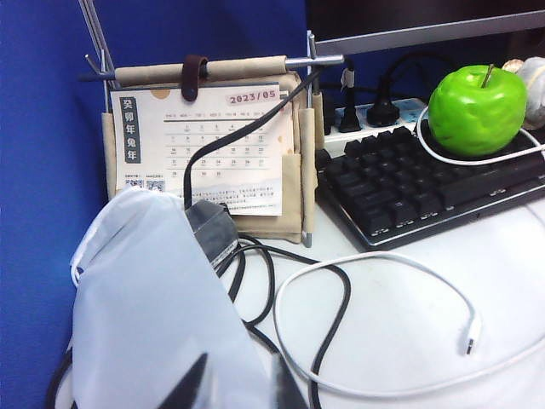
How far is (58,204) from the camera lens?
0.31m

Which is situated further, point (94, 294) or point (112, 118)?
point (112, 118)

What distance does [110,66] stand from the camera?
484 mm

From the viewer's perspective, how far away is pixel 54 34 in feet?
1.16

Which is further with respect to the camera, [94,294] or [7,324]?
[94,294]

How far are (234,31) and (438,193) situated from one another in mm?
331

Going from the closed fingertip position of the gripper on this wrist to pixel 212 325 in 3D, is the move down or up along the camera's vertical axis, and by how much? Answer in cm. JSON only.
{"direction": "down", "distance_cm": 2.7}

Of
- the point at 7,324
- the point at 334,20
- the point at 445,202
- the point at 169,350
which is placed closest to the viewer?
the point at 169,350

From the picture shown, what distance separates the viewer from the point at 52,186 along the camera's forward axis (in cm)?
30.8

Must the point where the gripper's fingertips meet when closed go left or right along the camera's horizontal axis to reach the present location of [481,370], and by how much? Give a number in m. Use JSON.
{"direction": "right", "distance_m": 0.133}

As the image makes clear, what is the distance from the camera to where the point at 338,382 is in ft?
0.80

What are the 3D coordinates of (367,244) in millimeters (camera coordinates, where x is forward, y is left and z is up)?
(326, -74, -33)

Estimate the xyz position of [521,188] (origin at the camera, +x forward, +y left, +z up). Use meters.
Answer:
(0.353, -0.220, 0.015)

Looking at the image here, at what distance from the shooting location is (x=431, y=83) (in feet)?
1.77

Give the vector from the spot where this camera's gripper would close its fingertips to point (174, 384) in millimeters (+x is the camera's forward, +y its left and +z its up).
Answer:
(100, 44, -52)

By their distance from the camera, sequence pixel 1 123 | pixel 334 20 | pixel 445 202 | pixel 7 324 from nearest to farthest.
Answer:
pixel 7 324 → pixel 1 123 → pixel 445 202 → pixel 334 20

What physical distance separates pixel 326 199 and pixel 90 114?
0.861 ft

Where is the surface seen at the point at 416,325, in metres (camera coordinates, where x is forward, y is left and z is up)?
(0.270, -0.095, -0.084)

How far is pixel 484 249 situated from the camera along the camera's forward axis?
324 millimetres

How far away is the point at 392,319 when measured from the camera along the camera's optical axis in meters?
0.28

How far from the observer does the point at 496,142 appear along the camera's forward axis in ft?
1.13

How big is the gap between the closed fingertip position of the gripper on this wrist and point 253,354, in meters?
0.10

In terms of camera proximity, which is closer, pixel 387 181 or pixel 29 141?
pixel 29 141

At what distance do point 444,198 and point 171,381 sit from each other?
0.26 meters

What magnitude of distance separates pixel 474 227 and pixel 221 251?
8.88 inches

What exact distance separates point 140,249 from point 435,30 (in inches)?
13.27

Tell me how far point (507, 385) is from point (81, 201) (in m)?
0.36
